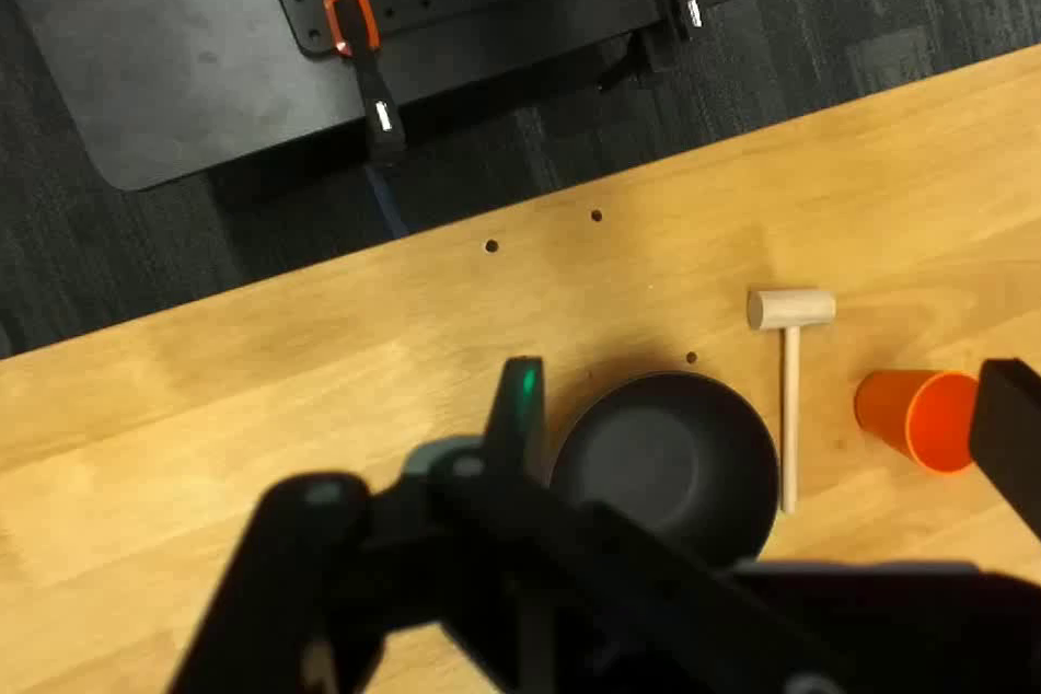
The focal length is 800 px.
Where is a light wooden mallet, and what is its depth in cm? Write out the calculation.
Pixel: (788, 309)
Edges: (791, 290), (791, 511)
Size in pixels = 511 - 290 = 221 px
Physical size ≈ 18.3 cm
Depth = focal length × physical size / size in pixels = 800 × 18.3 / 221 = 66.2 cm
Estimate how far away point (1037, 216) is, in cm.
71.5
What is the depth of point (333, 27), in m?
0.560
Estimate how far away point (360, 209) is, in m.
1.338
